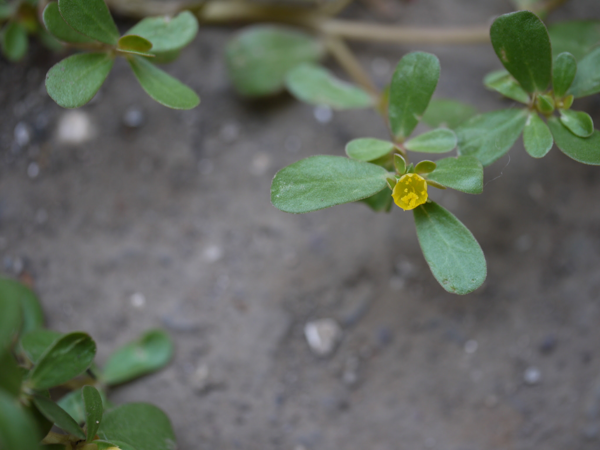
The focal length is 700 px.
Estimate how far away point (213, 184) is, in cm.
16.4
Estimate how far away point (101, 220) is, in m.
0.160
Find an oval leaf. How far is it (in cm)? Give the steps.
Location: (324, 183)
Opposite edges: (270, 191), (387, 174)
Apparent span = √((387 - 270)² + (191 - 174)²) = 118 px
True span ≈ 1.9 cm
Distance from the camera = focal length × true span / apparent span = 700 × 1.9 / 118 = 11.3 cm
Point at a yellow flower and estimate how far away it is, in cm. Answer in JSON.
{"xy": [410, 191], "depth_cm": 11.6}
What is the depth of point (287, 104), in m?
0.172
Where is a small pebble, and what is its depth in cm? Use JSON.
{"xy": [322, 336], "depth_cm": 15.8}
